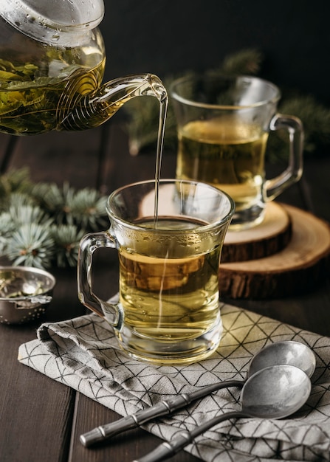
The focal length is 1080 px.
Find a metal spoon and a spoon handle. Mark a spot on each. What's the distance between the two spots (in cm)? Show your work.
Metal spoon: pixel (181, 400), depth ≈ 60.9 cm
Spoon handle: pixel (152, 412), depth ≈ 59.9 cm
Difference in the image plane ≈ 1.7 cm
Depth difference = 60.9 − 59.9 = 1.0 cm
Distance = √(difference in the image plane² + depth difference²) = √(1.7² + 1.0²) = 2.0 cm
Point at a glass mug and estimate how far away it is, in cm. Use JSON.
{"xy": [162, 269], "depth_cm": 63.8}
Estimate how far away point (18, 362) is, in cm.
66.5
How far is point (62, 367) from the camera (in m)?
0.647
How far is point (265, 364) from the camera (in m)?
0.645
